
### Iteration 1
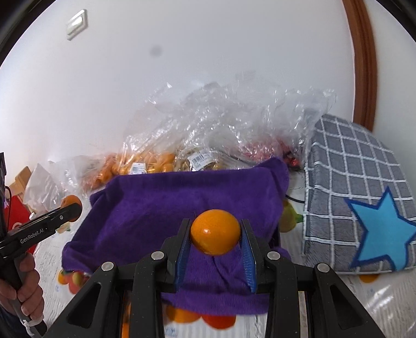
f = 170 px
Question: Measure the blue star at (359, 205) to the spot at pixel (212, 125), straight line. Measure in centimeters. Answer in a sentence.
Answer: Going straight from the blue star at (359, 205) to the spot at pixel (212, 125) covers 31.3 cm.

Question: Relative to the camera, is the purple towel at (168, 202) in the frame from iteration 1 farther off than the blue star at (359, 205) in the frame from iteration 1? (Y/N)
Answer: Y


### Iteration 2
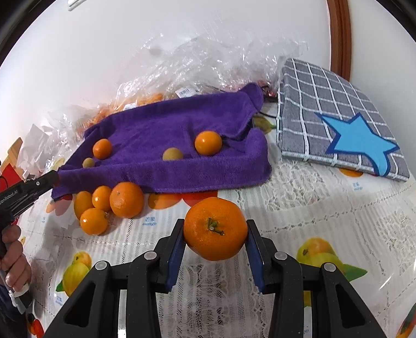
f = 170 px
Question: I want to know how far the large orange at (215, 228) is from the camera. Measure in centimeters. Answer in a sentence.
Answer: By my estimate, the large orange at (215, 228) is 9.2 cm from the camera.

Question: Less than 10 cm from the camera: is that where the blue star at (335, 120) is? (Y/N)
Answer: N


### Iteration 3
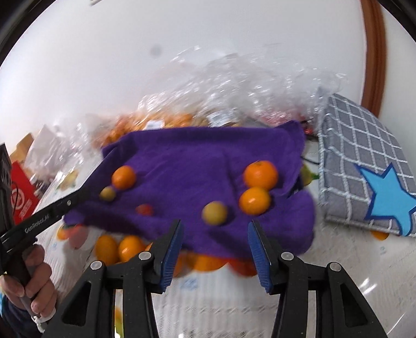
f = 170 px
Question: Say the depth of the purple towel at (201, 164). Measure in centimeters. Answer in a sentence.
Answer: The purple towel at (201, 164) sits 27.7 cm from the camera.

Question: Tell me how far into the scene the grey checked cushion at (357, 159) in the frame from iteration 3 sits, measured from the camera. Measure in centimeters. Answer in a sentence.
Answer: The z-distance from the camera to the grey checked cushion at (357, 159) in the frame from iteration 3 is 20.6 cm.

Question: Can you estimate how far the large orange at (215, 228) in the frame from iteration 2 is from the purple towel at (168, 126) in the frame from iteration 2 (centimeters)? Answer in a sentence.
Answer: The distance from the purple towel at (168, 126) in the frame from iteration 2 to the large orange at (215, 228) in the frame from iteration 2 is 25.5 cm.


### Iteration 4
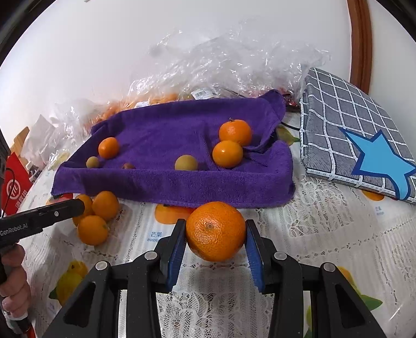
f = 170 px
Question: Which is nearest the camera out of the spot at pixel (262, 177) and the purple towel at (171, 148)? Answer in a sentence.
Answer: Measured from the camera, the closer of the spot at pixel (262, 177) and the purple towel at (171, 148) is the spot at pixel (262, 177).

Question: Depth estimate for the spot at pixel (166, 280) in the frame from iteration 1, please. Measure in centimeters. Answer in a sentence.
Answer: From the lens, the spot at pixel (166, 280) in the frame from iteration 1 is about 6.0 cm away.

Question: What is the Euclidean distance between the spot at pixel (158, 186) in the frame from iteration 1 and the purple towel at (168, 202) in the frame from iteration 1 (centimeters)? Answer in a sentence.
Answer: The straight-line distance between the spot at pixel (158, 186) in the frame from iteration 1 and the purple towel at (168, 202) in the frame from iteration 1 is 4.8 cm.

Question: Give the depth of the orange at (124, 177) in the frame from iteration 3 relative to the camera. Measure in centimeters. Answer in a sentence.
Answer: The distance from the camera to the orange at (124, 177) in the frame from iteration 3 is 24.4 cm.

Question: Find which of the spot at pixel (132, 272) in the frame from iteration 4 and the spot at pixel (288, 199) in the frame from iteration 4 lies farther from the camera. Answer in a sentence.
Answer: For the spot at pixel (132, 272) in the frame from iteration 4 versus the spot at pixel (288, 199) in the frame from iteration 4, the deeper object is the spot at pixel (288, 199) in the frame from iteration 4.

